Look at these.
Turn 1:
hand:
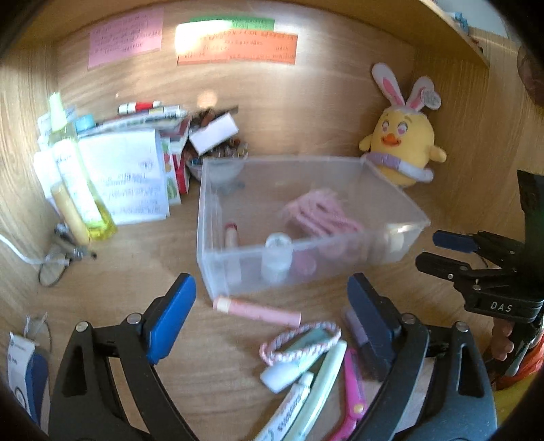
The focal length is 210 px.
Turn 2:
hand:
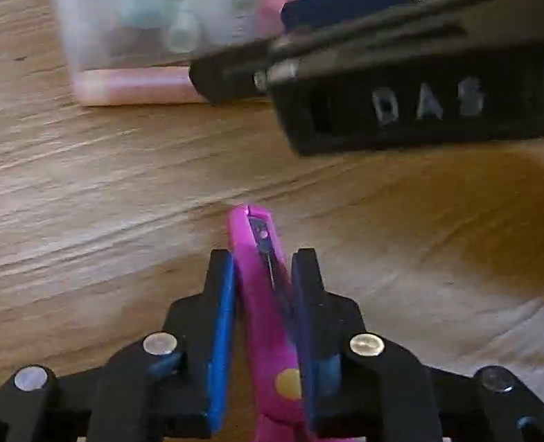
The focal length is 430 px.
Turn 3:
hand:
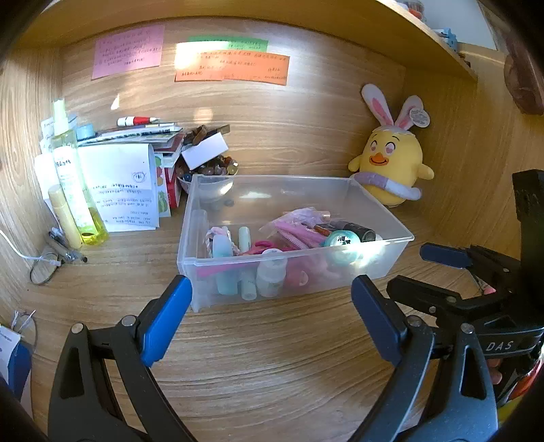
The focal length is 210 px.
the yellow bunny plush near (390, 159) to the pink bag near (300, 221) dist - 24.0 cm.
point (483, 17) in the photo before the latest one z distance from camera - 6.4 cm.
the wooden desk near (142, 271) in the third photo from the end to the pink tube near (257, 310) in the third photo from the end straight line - 14.3 cm.
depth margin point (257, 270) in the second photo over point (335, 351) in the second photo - 4.4 cm.
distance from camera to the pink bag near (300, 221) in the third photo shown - 29.4 cm.
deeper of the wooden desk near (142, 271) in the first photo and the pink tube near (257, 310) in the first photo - The wooden desk.
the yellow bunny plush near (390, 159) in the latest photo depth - 35.5 cm.
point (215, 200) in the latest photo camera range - 29.5 cm.
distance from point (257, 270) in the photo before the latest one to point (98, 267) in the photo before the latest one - 5.1 cm.
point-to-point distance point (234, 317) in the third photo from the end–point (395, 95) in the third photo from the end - 50.4 cm.
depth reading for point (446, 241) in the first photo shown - 16.9 cm.
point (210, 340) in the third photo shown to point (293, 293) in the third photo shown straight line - 10.1 cm.
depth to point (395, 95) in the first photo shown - 33.9 cm.
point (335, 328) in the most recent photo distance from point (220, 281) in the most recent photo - 12.7 cm.
